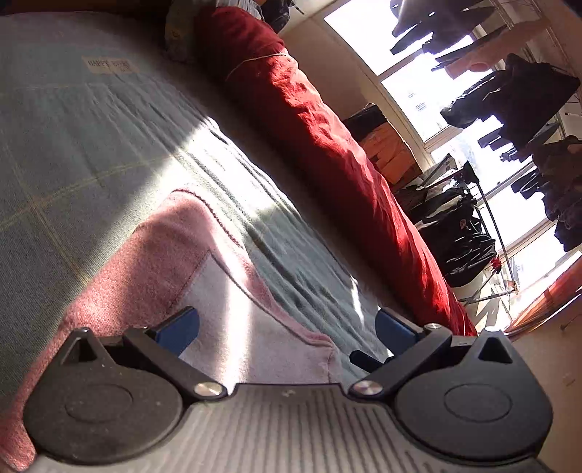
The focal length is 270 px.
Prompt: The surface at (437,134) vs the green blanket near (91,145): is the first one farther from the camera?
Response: yes

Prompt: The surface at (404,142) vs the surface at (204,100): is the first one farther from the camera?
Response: yes

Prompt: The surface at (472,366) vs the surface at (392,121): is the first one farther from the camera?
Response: no

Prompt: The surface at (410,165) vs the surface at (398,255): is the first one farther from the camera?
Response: yes

